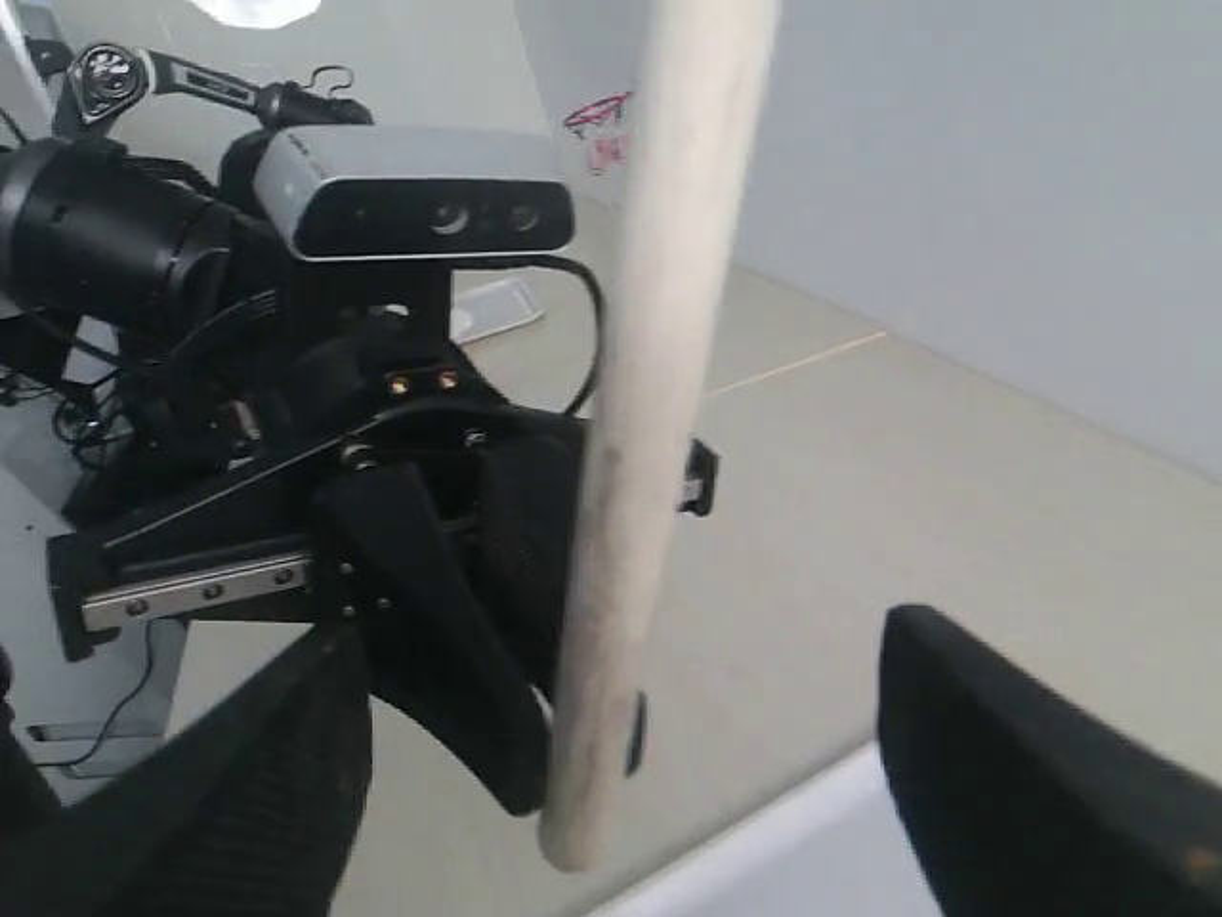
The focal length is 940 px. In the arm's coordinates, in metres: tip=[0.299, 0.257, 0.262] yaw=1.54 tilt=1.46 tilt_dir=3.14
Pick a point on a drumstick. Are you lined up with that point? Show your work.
Drumstick: at (659, 383)
Spot straight below the gripper: below the picture
Error right in the picture ≈ 0.014 m
Error up in the picture ≈ 0.006 m
Picture right, in the arm's axes = (cos(yaw), sin(yaw)) = (cos(1.54), sin(1.54)) = (0.031, 1.000)
Picture up, in the arm's axes = (-sin(yaw), cos(yaw)) = (-1.000, 0.031)
Move = error right × picture right + error up × picture up = 0.014 × (0.031, 1.000) + 0.006 × (-1.000, 0.031) = (-0.006, 0.014) m
Goal = tip + move = (0.299, 0.257) + (-0.006, 0.014) = (0.293, 0.271) m
Distance to move = √((-0.006)² + 0.014²) = 0.015 m
Lined up (within 0.02 m)? 0.015 < 0.02, so yes
